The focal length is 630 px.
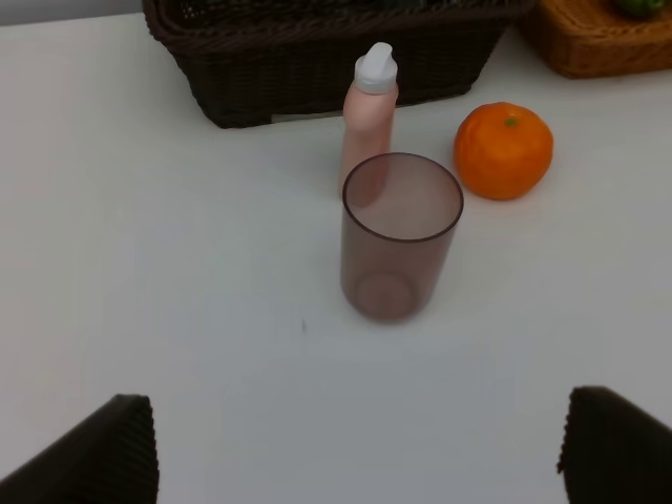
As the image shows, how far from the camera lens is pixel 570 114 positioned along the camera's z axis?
0.554 metres

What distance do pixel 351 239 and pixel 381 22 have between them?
0.184 metres

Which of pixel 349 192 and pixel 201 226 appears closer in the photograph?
pixel 349 192

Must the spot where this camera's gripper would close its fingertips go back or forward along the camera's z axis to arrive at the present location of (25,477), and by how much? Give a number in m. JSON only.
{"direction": "back", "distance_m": 0.033}

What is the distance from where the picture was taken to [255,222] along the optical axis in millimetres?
466

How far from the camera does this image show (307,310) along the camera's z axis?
426 mm

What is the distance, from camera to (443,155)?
1.694ft

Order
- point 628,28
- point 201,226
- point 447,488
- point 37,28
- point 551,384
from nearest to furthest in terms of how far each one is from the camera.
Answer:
point 447,488, point 551,384, point 201,226, point 628,28, point 37,28

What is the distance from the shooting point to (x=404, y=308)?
0.404m

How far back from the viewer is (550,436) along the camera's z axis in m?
0.386

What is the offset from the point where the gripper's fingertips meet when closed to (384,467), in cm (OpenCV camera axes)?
(2.2, 9.2, 24.5)

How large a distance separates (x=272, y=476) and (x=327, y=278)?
13.8cm

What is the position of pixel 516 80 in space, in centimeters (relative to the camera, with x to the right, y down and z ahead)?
(15.8, -15.9, 57.8)

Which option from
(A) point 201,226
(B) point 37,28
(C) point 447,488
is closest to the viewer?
(C) point 447,488

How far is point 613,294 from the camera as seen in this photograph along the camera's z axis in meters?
0.448

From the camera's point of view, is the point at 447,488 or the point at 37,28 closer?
the point at 447,488

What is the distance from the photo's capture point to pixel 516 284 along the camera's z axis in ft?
1.471

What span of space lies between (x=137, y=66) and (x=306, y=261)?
25.3 centimetres

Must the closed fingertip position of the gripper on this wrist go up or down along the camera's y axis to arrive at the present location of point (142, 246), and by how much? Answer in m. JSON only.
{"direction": "up", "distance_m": 0.037}

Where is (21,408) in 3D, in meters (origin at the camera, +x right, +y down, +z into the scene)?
(-0.186, 0.089, 0.375)

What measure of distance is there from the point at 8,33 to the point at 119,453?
584 millimetres

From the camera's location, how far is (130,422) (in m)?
0.110

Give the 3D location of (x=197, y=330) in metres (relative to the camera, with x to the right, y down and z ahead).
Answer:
(-0.093, 0.048, 0.413)

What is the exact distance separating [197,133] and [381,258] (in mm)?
234

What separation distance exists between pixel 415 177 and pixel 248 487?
203mm

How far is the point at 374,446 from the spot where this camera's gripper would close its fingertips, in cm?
26.5

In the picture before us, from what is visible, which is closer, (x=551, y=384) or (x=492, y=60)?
(x=551, y=384)
